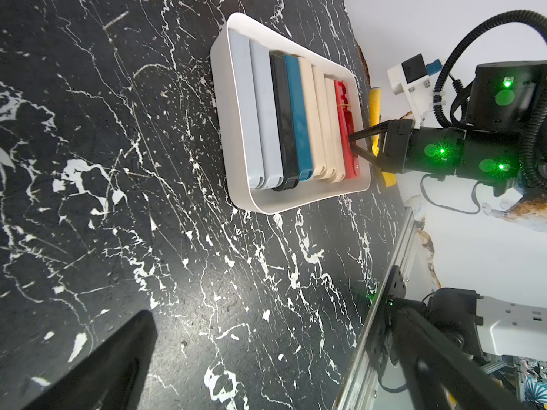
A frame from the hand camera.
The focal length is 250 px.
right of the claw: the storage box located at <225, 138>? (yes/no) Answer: no
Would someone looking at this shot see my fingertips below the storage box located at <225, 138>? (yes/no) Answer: yes
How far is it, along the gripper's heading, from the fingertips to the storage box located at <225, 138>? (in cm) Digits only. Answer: 17.5
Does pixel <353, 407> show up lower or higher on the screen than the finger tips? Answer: lower
